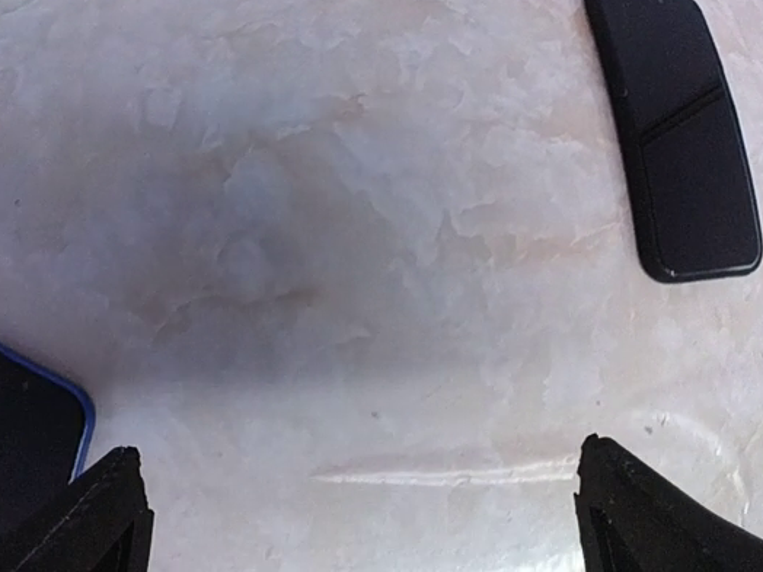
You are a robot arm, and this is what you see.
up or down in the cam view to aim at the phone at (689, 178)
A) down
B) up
B

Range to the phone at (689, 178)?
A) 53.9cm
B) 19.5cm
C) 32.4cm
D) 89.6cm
B

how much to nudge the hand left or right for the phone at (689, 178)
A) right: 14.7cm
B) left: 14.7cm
A

